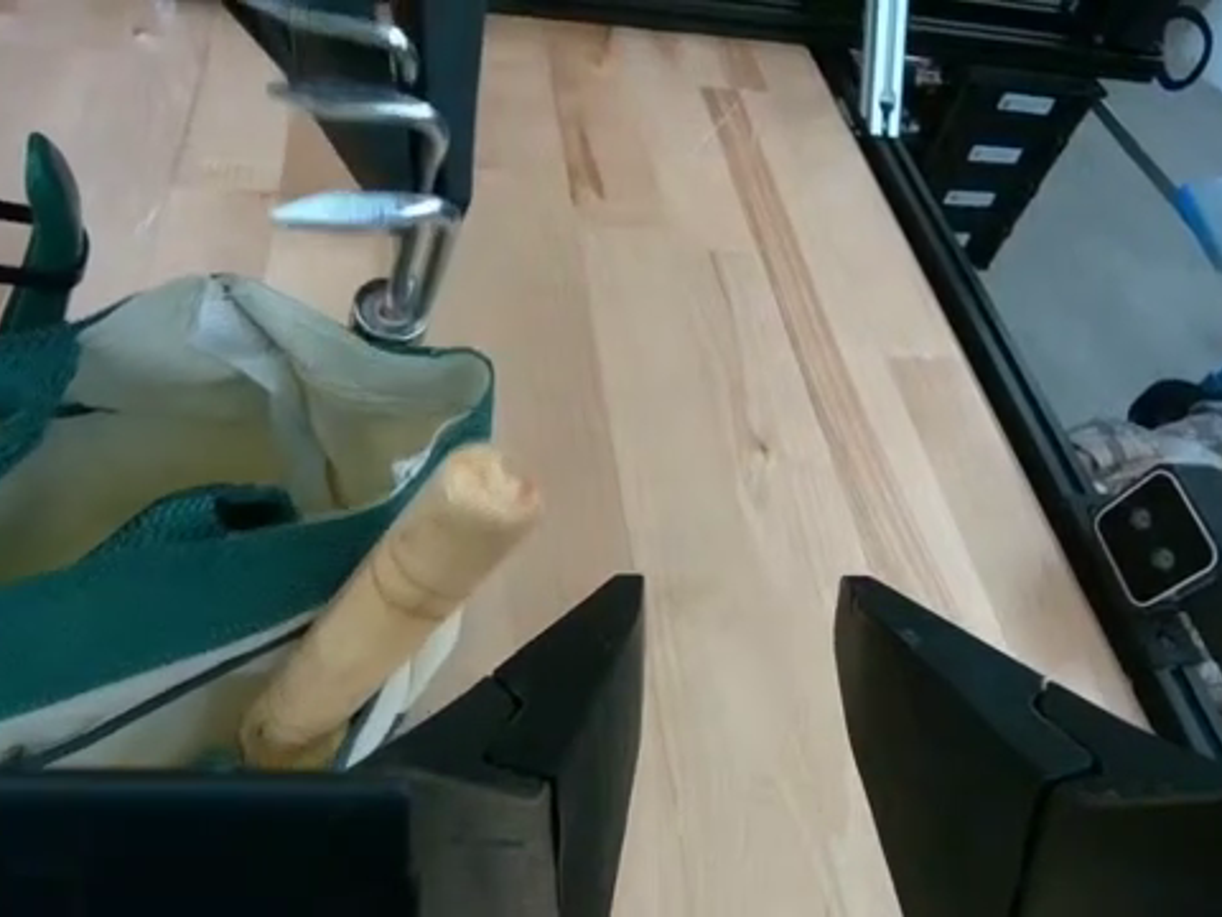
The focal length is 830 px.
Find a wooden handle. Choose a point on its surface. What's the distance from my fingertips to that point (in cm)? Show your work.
Where the fingertips would meet: at (737, 611), depth ~ 11.0 cm
Wooden handle: at (464, 520), depth ~ 12.0 cm
Forward = object depth - fingertip depth = 12.0 - 11.0 = 1.0 cm
Right of the fingertips ~ -3.9 cm
Down from the fingertips ~ -1.1 cm
Total distance = sqrt(forward**2 + right**2 + down**2) = sqrt(1.0**2 + (-3.9)**2 + (-1.1)**2) = 4.2 cm
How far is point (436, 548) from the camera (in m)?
0.12
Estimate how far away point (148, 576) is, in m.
0.13
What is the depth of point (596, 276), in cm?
40.1
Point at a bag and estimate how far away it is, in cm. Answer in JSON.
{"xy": [24, 663], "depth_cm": 12.2}
